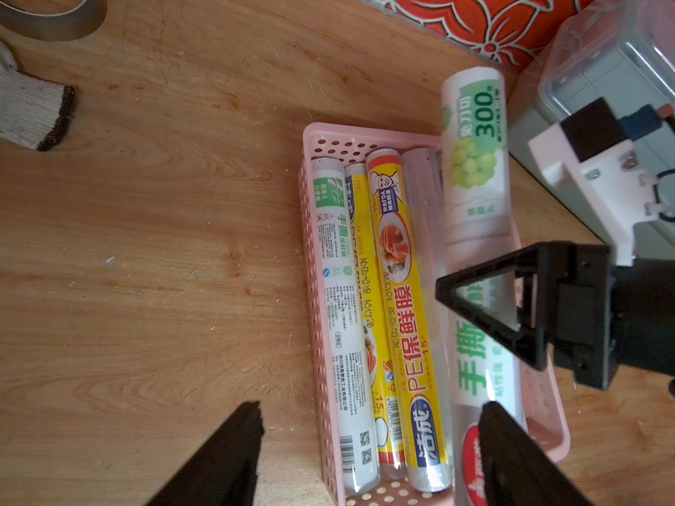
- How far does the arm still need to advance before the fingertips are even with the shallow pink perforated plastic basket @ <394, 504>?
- I'd say 80 mm.
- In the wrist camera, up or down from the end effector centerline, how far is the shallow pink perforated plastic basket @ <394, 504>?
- Go 222 mm down.
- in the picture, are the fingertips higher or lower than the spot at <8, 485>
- The fingertips are higher in the picture.
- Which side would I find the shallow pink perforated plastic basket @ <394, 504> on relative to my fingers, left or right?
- The shallow pink perforated plastic basket @ <394, 504>? right.
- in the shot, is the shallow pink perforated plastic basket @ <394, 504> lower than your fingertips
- Yes.
